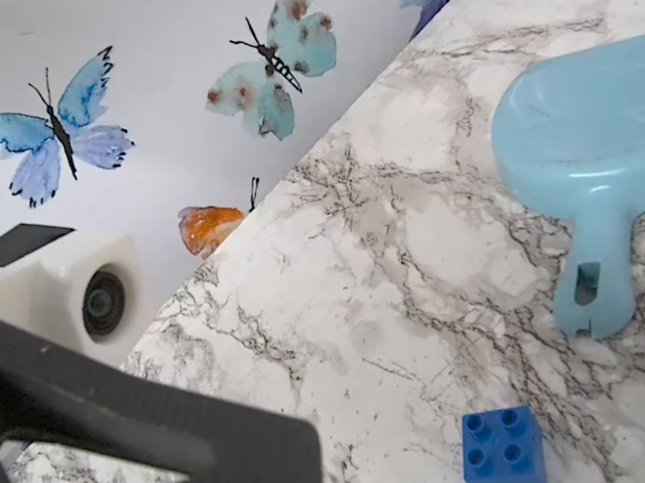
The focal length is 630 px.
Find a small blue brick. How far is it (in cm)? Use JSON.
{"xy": [500, 435], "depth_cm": 28.5}
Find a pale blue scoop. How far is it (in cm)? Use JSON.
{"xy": [619, 124], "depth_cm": 34.2}
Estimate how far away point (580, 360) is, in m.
0.305
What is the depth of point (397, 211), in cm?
44.0
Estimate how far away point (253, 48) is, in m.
0.575
